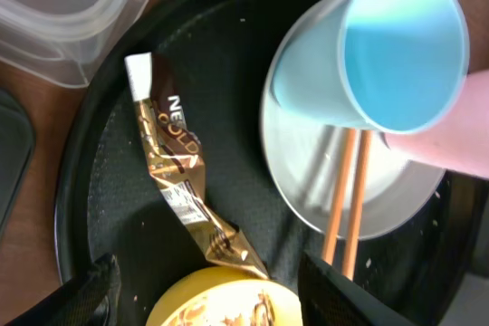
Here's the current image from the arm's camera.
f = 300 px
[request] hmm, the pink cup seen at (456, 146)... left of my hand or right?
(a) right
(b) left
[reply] a
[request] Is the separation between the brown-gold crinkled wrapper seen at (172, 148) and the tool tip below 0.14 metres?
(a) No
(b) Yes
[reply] b
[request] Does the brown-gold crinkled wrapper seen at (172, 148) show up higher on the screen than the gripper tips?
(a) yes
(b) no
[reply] a
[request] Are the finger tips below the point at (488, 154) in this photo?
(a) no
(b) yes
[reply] b
